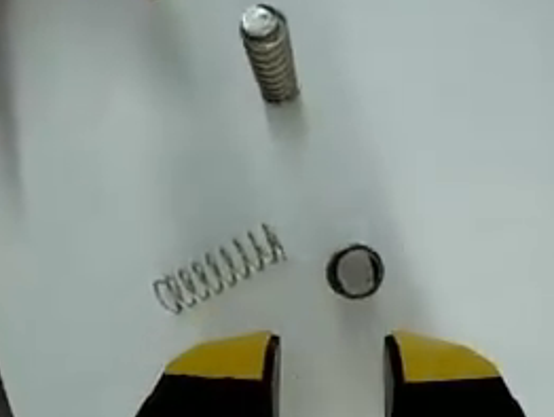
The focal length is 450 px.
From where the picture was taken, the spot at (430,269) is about 16.6 cm away.
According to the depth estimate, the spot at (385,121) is 17.5 cm from the camera.
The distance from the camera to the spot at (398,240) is 16.9 cm.
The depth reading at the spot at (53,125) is 19.4 cm.
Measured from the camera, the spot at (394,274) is 16.8 cm away.
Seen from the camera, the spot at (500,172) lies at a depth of 16.7 cm.
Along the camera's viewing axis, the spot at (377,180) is 17.3 cm out.
